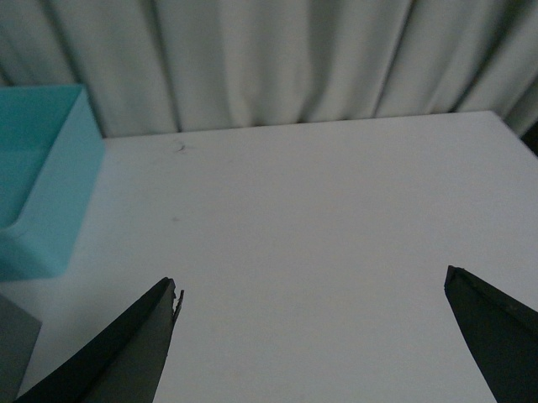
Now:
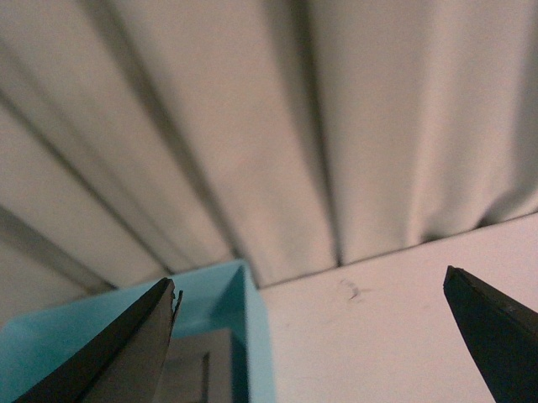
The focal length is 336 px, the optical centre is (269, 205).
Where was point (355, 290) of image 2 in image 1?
[183, 146]
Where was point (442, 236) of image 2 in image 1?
[265, 123]
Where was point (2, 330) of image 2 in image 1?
out of view
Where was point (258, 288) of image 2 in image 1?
[103, 136]
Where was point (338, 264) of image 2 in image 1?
[178, 130]
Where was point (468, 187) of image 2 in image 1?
[278, 76]
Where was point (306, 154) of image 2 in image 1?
out of view
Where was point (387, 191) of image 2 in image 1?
[205, 46]
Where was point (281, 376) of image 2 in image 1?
[100, 192]
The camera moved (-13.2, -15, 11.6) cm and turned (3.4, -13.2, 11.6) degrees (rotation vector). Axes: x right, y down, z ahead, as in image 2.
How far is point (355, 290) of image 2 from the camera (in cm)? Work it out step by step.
Same point in image 1: (183, 146)
Lens distortion: small
Corrected for the turn = (183, 146) rotated by (-3.4, 13.2, -11.6) degrees = (254, 178)
Parallax in y = 178 - 290 = -112 px
Pixels from centre = 178 - 205 = -27 px
Depth = (focal length × move down - pixels from centre × move ahead) / parallax = (336 × (-15) - (-27) × 11.6) / (-112) = (-5040 - (-313.2)) / (-112) = -4726.8 / (-112) = 42.2 cm
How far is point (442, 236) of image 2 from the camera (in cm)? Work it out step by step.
Same point in image 1: (265, 123)
Lens distortion: small
Corrected for the turn = (265, 123) rotated by (-3.4, 13.2, -11.6) degrees = (328, 137)
Parallax in x = 328 - 442 = -114 px
Pixels from centre = 328 - 269 = 59 px
Depth = (focal length × move right - pixels from centre × move ahead) / parallax = (336 × (-13.2) - 59 × 11.6) / (-114) = (-4435.2 - 684.4) / (-114) = -5119.6 / (-114) = 44.9 cm
